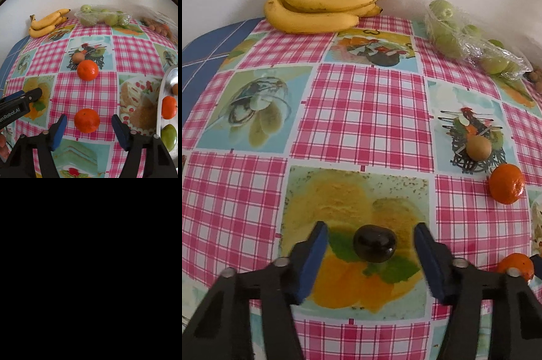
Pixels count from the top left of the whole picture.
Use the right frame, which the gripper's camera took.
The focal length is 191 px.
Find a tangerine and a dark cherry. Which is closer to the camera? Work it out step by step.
Tangerine: at (507, 184), depth ≈ 13.1 cm
Dark cherry: at (374, 244), depth ≈ 11.0 cm
Compare the depths: 11.0 < 13.1
Closer: dark cherry
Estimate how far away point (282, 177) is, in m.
0.142
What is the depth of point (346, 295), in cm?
11.6
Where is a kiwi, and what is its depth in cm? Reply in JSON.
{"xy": [479, 149], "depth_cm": 15.3}
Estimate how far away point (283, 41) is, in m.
0.213
